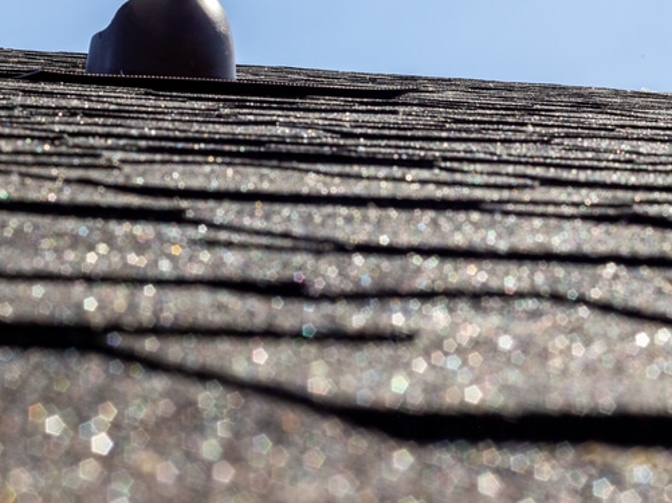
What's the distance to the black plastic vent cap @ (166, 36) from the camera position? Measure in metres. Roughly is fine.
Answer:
3.6 m
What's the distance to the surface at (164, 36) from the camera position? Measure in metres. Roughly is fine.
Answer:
3.6 m
